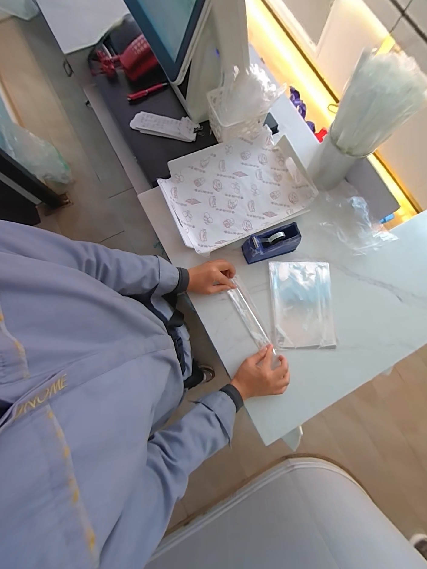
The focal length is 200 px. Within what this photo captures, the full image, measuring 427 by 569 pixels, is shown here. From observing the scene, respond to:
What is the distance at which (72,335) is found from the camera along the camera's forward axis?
23.2 cm

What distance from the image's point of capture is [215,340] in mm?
514

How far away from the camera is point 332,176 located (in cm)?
55.9

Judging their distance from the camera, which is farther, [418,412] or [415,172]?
[415,172]

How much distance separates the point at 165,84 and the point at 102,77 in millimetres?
220

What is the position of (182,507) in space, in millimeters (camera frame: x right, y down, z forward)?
(-183, 1326, 1215)

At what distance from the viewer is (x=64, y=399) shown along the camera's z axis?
19.1 cm

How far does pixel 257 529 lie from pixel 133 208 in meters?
2.104

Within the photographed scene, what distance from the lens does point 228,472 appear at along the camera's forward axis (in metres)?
1.232

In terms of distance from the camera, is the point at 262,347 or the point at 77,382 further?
the point at 262,347

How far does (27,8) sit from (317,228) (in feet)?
5.429

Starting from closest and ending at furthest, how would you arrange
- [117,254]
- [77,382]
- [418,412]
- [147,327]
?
[77,382]
[147,327]
[117,254]
[418,412]

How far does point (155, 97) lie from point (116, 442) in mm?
824

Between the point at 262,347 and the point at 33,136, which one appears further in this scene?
the point at 33,136

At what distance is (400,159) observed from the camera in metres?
1.516

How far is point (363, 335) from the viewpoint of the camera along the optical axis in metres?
0.531

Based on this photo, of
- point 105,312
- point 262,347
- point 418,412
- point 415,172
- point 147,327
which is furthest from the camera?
point 415,172

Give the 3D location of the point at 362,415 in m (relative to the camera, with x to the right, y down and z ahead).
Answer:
(1.019, 0.893, 1.394)

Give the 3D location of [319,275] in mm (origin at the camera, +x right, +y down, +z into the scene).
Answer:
(285, -23, 551)

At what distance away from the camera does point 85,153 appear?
63.58 inches

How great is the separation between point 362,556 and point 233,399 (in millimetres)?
1114

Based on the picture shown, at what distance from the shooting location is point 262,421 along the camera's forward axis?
1.580 feet

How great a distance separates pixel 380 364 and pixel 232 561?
4.110ft
